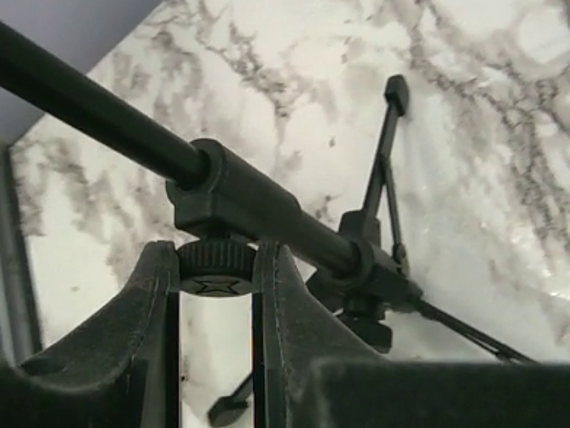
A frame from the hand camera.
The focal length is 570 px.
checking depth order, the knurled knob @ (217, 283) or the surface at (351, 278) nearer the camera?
Weighing the knurled knob @ (217, 283) against the surface at (351, 278) for camera distance, the nearer is the knurled knob @ (217, 283).

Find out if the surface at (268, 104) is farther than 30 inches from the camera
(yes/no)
no

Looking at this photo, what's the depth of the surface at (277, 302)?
The camera is separated from the surface at (277, 302) by 4.0 inches.

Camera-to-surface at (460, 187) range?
The distance between the camera and the surface at (460, 187) comes out to 10.7 inches.

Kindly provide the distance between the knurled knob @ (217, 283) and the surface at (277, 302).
Going straight from the knurled knob @ (217, 283) to the surface at (277, 302) covers 1.4 inches.

